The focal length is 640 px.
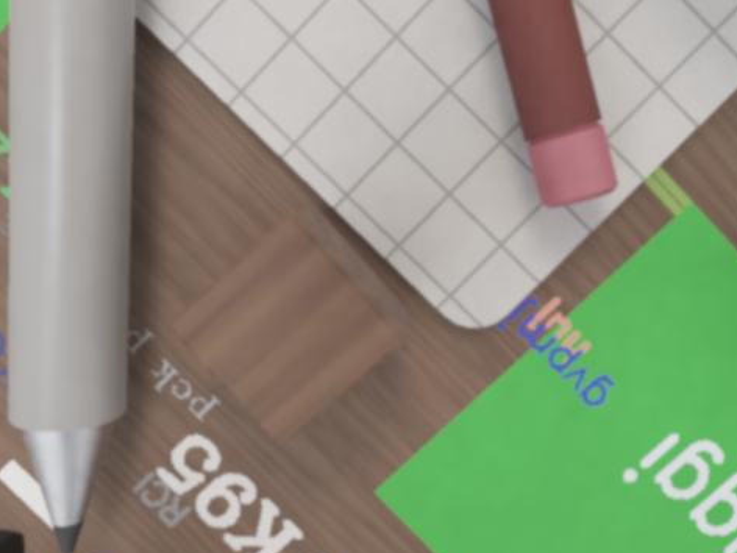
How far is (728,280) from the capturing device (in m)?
0.121

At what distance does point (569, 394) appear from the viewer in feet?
0.413

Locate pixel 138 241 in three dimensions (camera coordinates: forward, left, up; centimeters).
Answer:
(12.7, 4.5, 0.7)

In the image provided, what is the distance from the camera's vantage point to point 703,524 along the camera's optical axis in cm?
12.8

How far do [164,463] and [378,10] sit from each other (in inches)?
3.87

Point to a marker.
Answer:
(69, 175)

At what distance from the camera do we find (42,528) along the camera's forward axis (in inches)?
5.38

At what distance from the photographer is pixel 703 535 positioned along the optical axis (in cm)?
12.8

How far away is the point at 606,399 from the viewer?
0.412ft

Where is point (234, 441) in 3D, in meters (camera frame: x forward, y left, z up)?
(0.132, 0.027, -0.033)

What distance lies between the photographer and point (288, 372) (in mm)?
101

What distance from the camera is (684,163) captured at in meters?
0.118

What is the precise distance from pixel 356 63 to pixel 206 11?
0.096ft
